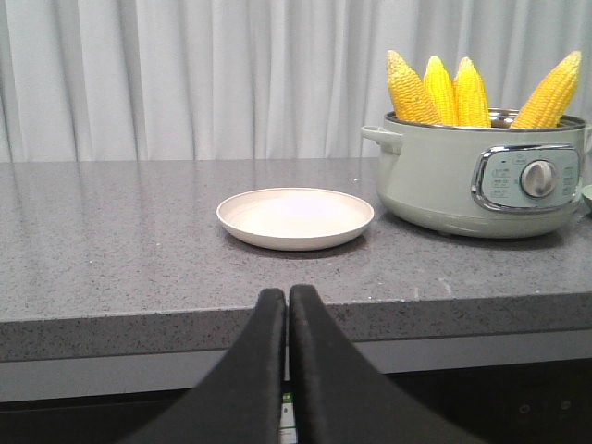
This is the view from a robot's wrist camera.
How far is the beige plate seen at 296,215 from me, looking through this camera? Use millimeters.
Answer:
612mm
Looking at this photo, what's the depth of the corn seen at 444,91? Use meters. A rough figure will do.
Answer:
0.66m
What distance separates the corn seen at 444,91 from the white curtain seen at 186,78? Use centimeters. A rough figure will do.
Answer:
54cm
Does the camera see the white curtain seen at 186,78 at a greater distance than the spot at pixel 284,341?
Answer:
yes
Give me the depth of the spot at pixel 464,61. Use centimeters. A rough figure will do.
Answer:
69cm
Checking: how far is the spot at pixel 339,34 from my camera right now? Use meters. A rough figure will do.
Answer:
0.94m
